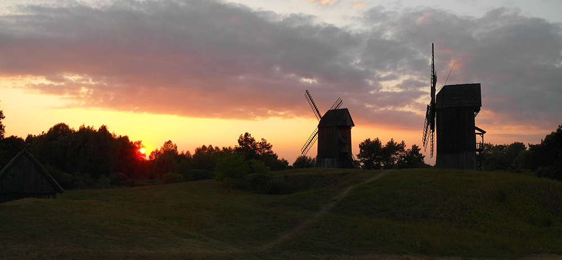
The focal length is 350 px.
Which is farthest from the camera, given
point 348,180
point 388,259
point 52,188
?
point 348,180

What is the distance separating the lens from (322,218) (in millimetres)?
30062

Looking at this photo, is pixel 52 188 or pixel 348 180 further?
pixel 348 180

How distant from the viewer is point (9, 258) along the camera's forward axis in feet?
45.2

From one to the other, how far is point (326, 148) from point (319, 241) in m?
40.3

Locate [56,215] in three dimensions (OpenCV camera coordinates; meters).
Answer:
(-13.46, 5.10, 20.94)

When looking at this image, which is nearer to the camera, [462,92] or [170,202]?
[170,202]

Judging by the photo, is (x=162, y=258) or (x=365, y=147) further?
(x=365, y=147)

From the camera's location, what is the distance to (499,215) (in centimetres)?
2964

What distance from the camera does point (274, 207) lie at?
117 feet

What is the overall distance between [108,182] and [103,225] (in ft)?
185

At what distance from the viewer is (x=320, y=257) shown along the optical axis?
2034 centimetres

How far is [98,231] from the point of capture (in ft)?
63.3

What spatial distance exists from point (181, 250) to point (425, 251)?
15181 millimetres

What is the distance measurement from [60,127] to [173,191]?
158 feet

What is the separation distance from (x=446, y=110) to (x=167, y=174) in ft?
189

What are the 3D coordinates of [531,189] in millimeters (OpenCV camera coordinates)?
(24450, 5832, 34031)

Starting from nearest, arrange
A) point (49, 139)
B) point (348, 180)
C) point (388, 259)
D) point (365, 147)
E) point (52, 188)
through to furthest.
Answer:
point (388, 259)
point (52, 188)
point (348, 180)
point (365, 147)
point (49, 139)

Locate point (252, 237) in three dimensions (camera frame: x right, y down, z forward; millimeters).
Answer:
(-2024, 7486, 24422)

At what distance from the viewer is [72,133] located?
255ft

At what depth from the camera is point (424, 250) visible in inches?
892

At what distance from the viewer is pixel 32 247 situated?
15.3m

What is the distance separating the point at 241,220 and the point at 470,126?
33.8m
